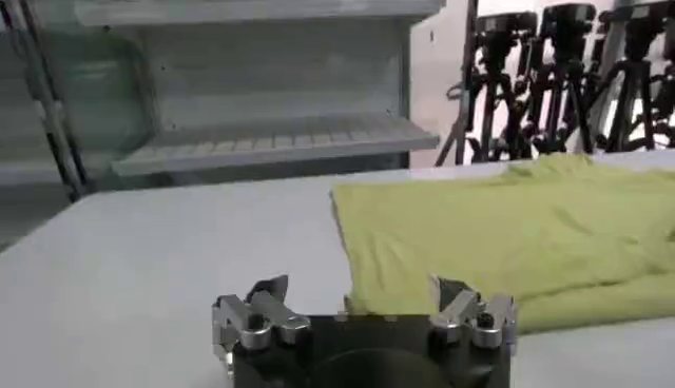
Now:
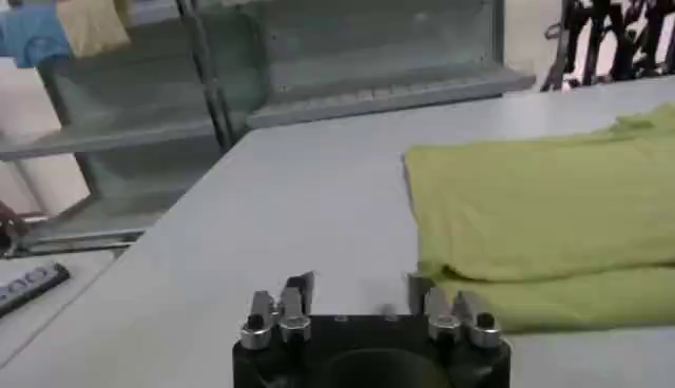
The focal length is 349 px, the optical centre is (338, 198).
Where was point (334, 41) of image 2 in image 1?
[235, 79]
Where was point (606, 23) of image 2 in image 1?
[499, 92]
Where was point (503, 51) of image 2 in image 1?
[409, 107]
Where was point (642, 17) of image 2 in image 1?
[528, 90]
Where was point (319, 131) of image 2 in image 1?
[179, 202]
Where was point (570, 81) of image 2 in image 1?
[470, 140]
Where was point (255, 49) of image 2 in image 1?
[137, 79]
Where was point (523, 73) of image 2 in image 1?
[429, 131]
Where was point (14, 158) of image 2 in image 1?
out of view
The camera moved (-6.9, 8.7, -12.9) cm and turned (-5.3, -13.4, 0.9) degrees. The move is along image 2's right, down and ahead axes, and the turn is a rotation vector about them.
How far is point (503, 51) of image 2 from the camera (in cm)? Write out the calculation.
In image 1: (409, 107)
Lens distortion: small
Without the rotation = (409, 107) rotated by (5.3, 13.4, -0.9) degrees = (502, 60)
Disparity in y = 60 − 51 = 9 px, too small to triangulate
Estimated depth ≈ 131.0 cm
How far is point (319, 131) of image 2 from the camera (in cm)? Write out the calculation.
In image 1: (179, 202)
Lens distortion: small
Without the rotation = (179, 202) rotated by (5.3, 13.4, -0.9) degrees = (269, 172)
Disparity in x = 269 − 319 = -50 px
Pixels from centre = 269 − 338 = -69 px
Depth = (focal length × move right − pixels from centre × move ahead) / disparity = (349 × (-6.9) − (-69) × (-12.9)) / (-50) = (-2408.1 − 890.1) / (-50) = -3298.2 / (-50) = 66.0 cm
